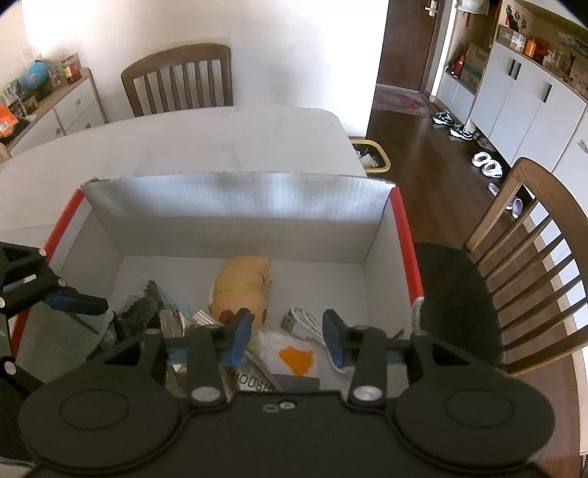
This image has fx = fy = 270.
> Estimate the camera's range to pixel 129,228. Reply in plain English.
Depth: 24.4cm.
> Estimate the camera's range to pixel 164,31. Reply in plain English.
Depth: 75.3cm.
> Estimate the camera's range to pixel 168,266. Reply in plain English.
Depth: 27.5cm.
> Estimate the camera's range to pixel 482,341. Reply in plain English.
Depth: 53.7cm.
> Estimate the camera's range to pixel 465,258. Reply in plain English.
Depth: 67.6cm.
